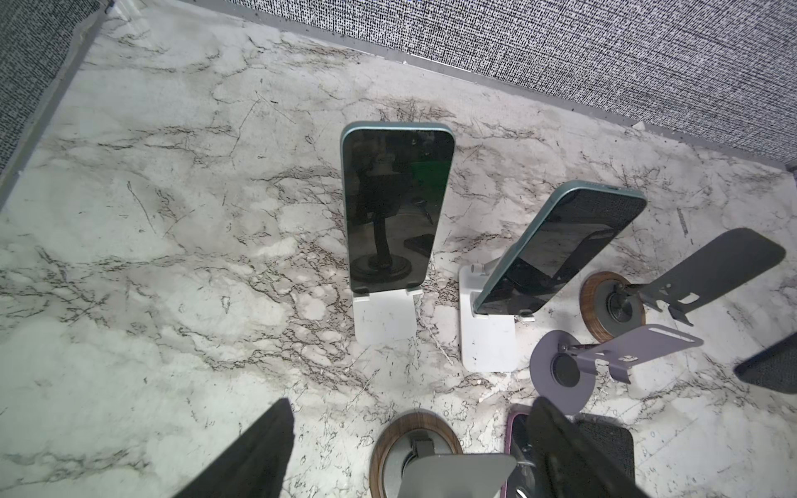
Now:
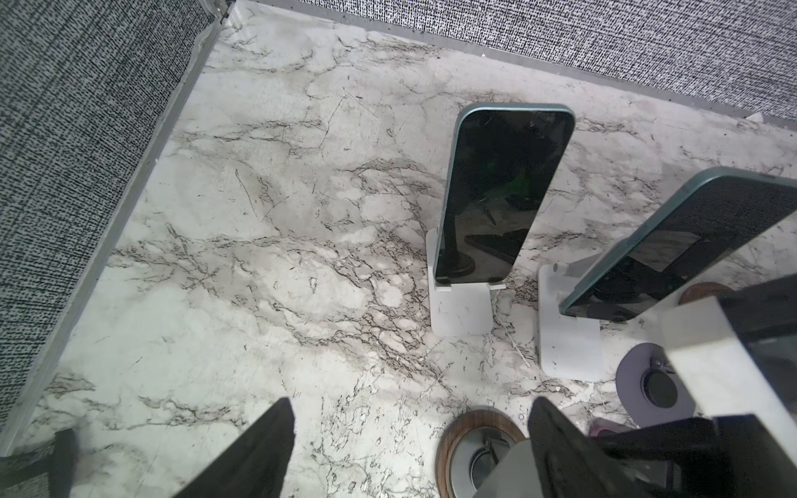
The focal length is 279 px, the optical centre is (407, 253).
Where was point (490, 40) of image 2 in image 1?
[410, 47]
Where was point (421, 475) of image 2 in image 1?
[349, 486]
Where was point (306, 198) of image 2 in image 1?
[215, 210]
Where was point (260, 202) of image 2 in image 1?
[160, 217]
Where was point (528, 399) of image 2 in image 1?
[452, 395]
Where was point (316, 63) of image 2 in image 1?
[224, 64]
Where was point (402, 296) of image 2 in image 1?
[325, 307]
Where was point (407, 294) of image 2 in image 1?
[331, 305]
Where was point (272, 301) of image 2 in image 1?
[177, 326]
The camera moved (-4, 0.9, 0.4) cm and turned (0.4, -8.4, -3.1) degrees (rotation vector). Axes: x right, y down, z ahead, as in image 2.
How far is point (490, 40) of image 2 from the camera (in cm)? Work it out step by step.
Same point in image 1: (410, 47)
Lens distortion: small, but non-square pixels can throw off triangulation
Depth by eye ≈ 41.1 cm
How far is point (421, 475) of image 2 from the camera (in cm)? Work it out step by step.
Same point in image 1: (349, 486)
Lens distortion: small, but non-square pixels can throw off triangulation
Depth by eye ≈ 25.5 cm
